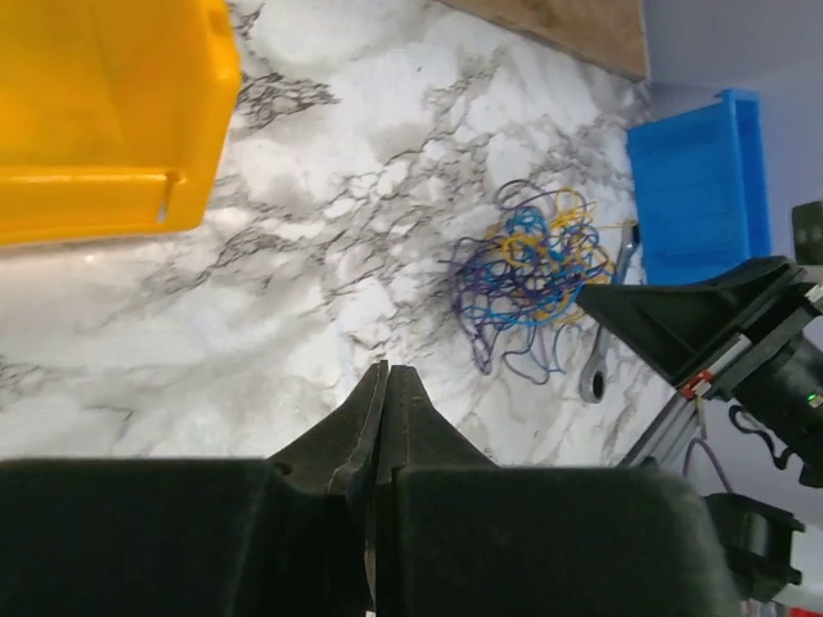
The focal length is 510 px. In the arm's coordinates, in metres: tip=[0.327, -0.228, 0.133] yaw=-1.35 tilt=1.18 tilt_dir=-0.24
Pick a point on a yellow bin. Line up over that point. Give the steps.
Yellow bin: pixel (118, 89)
Spot straight below the gripper: (215, 374)
Offset right in the image ≈ -0.050 m
Offset up in the image ≈ 0.111 m
Image right, in the arm's axes = (cos(yaw), sin(yaw)) = (cos(-1.35), sin(-1.35)) = (0.219, -0.976)
Image up, in the arm's axes = (-sin(yaw), cos(yaw)) = (0.976, 0.219)
Move = offset right * image right + offset up * image up = -0.050 * (0.219, -0.976) + 0.111 * (0.976, 0.219) = (0.097, 0.073) m
Goal = tip + move = (0.327, -0.228) + (0.097, 0.073) = (0.424, -0.155) m
Length of the move = sqrt(0.097^2 + 0.073^2) = 0.121 m
Already lined up (within 0.02 m)? 0.121 >= 0.02, so no
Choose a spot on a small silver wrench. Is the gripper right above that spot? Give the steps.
Small silver wrench: pixel (593, 378)
Spot straight below the gripper: (215, 374)
Offset right in the image ≈ 0.382 m
Offset up in the image ≈ -0.009 m
Image right, in the arm's axes = (cos(yaw), sin(yaw)) = (cos(-1.35), sin(-1.35)) = (0.219, -0.976)
Image up, in the arm's axes = (-sin(yaw), cos(yaw)) = (0.976, 0.219)
Move = offset right * image right + offset up * image up = 0.382 * (0.219, -0.976) + (-0.009) * (0.976, 0.219) = (0.075, -0.375) m
Goal = tip + move = (0.327, -0.228) + (0.075, -0.375) = (0.402, -0.603) m
Length of the move = sqrt(0.075^2 + (-0.375)^2) = 0.382 m
Lined up (within 0.02 m)? 0.382 >= 0.02, so no
